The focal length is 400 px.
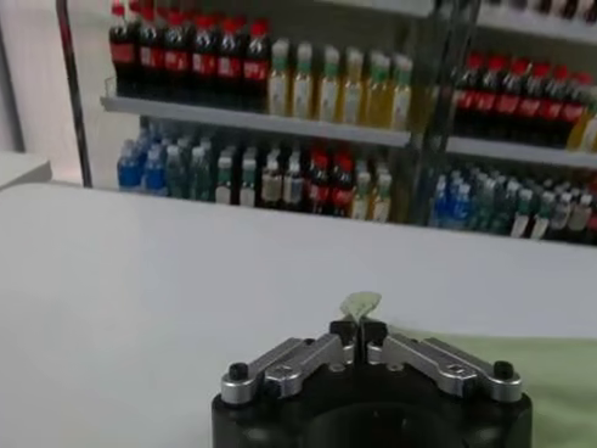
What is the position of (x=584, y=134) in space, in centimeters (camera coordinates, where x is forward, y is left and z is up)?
(119.0, -90.5, 28.4)

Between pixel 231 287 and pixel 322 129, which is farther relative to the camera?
pixel 322 129

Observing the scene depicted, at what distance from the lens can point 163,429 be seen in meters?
0.203

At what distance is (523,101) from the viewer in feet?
3.823

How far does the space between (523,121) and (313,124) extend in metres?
0.658

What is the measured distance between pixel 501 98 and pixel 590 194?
19.77 inches

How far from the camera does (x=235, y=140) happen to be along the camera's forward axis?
1426mm

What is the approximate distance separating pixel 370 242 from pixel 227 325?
0.586 feet

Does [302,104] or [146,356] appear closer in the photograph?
[146,356]

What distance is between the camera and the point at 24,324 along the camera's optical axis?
0.259 meters

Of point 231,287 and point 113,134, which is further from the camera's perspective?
point 113,134

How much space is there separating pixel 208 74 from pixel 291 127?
271mm

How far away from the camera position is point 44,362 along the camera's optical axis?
23.5 centimetres

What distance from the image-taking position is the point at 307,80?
3.803 feet

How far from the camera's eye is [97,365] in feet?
0.771

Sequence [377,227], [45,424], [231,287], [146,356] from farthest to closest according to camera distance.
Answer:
1. [377,227]
2. [231,287]
3. [146,356]
4. [45,424]

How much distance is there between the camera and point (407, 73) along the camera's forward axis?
3.746 ft

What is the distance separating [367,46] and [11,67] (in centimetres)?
155.3

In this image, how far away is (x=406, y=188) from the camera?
3.945 ft

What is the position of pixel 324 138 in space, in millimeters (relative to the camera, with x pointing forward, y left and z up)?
(1409, -93, 300)

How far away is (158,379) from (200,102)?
3.480 feet

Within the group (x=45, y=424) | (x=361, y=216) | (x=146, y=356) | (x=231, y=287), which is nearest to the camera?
(x=45, y=424)

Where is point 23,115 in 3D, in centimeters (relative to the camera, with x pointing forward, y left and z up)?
(193.9, 124.7, 49.5)
